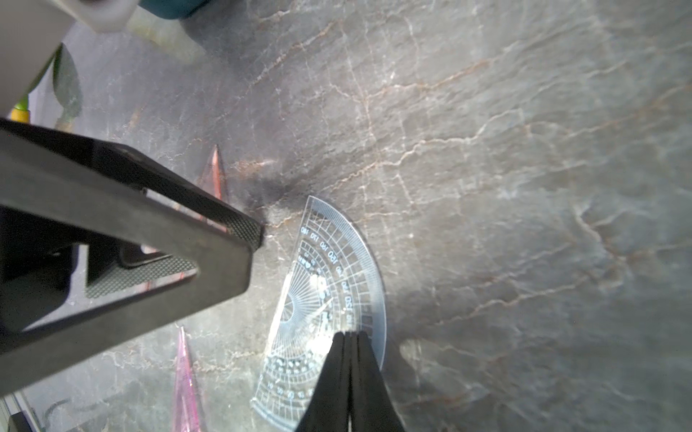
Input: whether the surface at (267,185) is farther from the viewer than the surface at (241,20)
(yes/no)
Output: no
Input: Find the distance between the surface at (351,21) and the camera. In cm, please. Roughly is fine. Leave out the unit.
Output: 11
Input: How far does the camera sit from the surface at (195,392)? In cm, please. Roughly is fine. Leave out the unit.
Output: 15
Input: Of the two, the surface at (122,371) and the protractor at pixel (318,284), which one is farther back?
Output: surface at (122,371)
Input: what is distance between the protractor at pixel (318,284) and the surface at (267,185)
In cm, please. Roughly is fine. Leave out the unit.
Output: 6
